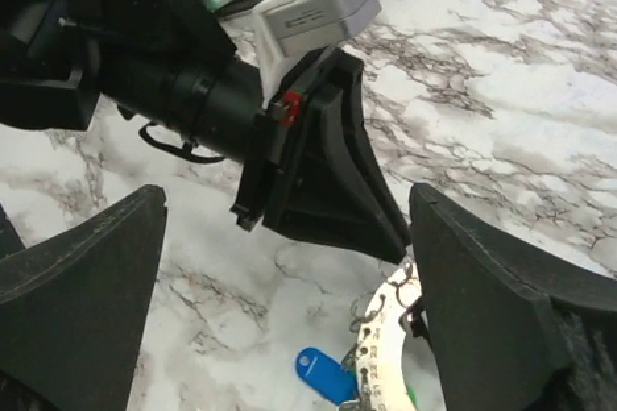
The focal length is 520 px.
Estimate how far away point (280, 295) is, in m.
0.39
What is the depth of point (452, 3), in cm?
59.2
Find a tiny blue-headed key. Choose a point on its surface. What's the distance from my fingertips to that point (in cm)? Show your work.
Where the fingertips would meet: at (284, 197), depth ~ 14.9 cm
Tiny blue-headed key: at (323, 373), depth ~ 33.5 cm
Forward = object depth - fingertip depth = 33.5 - 14.9 = 18.6 cm
Right of the fingertips ~ 1.8 cm
Down from the fingertips ~ 13.9 cm
Total distance = sqrt(forward**2 + right**2 + down**2) = sqrt(18.6**2 + 1.8**2 + 13.9**2) = 23.3 cm
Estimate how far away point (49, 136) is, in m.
0.57
